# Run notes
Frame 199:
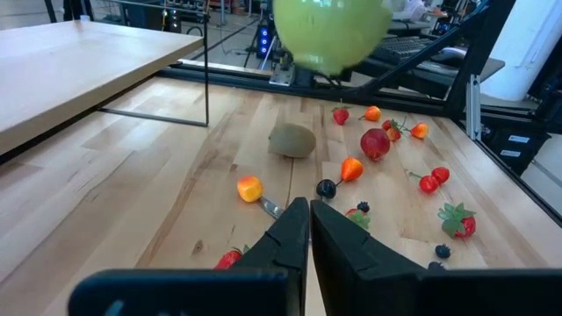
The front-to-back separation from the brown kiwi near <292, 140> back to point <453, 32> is 0.218 m.
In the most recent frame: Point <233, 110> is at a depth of 0.574 m.
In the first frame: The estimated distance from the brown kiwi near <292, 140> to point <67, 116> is 0.280 m.
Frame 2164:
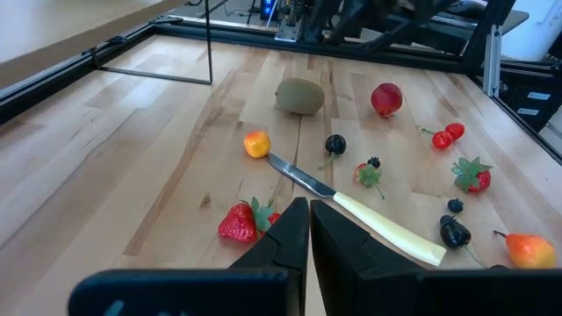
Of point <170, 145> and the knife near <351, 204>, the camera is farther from point <170, 145>.
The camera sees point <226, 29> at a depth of 0.682 m.
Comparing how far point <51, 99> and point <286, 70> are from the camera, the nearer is point <51, 99>.
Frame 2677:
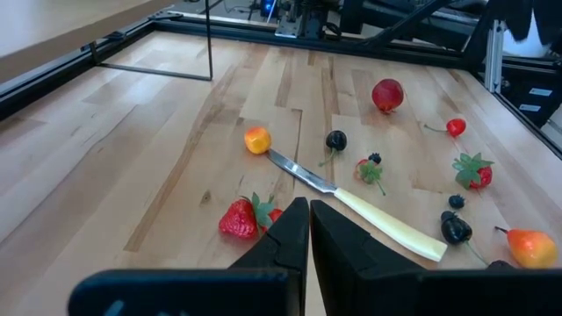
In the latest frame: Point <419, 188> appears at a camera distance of 0.318 m.
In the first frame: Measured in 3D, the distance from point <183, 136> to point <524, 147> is 0.808 m.
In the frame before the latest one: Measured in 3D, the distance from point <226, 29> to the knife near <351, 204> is 0.576 m.
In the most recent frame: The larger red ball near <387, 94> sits 0.428 m from the camera.
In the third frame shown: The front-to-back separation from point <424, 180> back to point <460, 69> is 0.316 m.
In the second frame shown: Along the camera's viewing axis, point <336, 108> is 0.457 m out.
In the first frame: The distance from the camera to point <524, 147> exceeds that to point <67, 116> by 0.511 m.
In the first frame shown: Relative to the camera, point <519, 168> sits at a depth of 0.731 m.
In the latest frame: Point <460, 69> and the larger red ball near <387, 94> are 0.346 m apart.
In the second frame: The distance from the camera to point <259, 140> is 0.327 m.
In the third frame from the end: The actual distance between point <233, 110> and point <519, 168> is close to 0.741 m.
